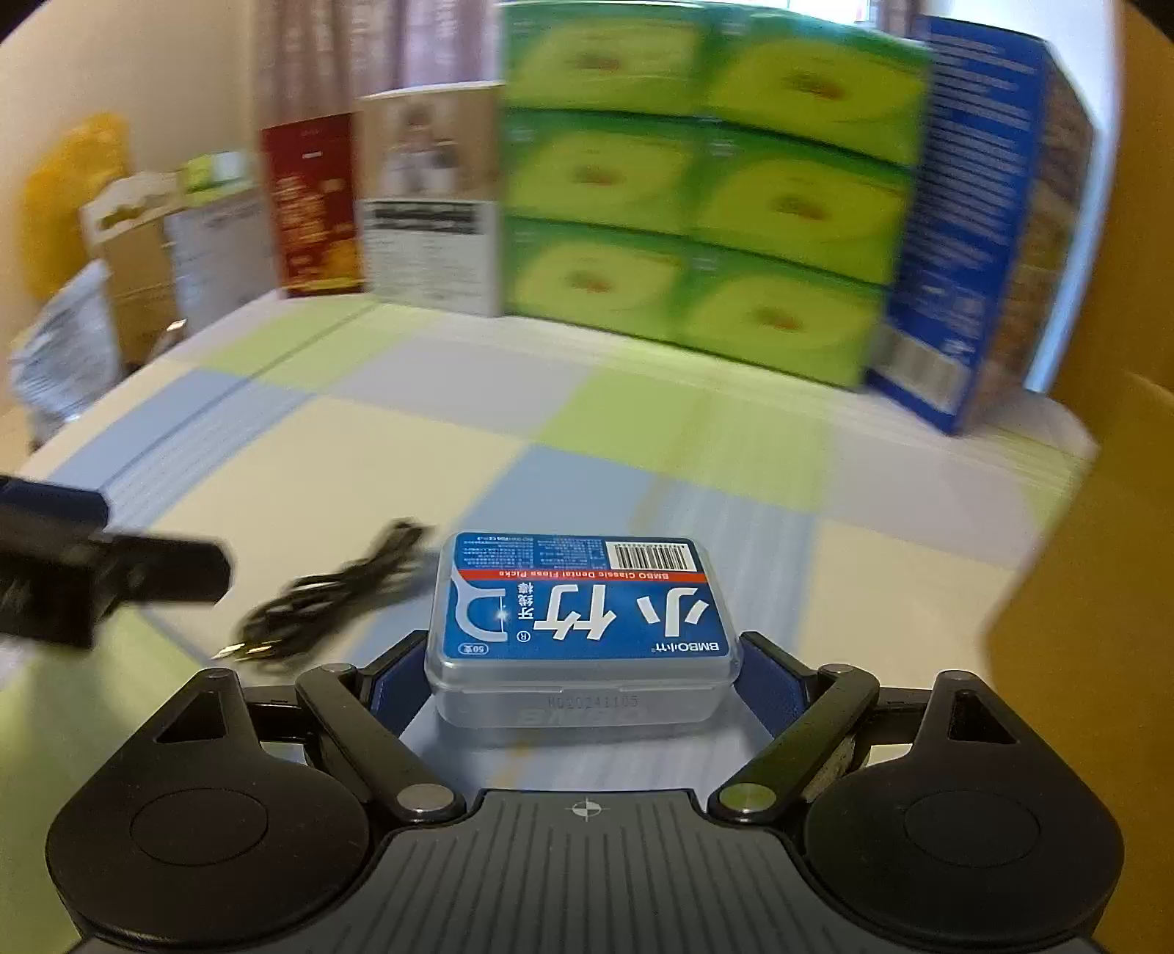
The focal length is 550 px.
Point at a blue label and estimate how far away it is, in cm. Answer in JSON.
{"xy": [523, 597], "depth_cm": 13.1}
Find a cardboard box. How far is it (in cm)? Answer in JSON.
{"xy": [572, 166], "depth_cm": 30.7}
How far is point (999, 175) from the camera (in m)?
0.203
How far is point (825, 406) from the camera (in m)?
0.319
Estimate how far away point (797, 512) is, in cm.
24.0
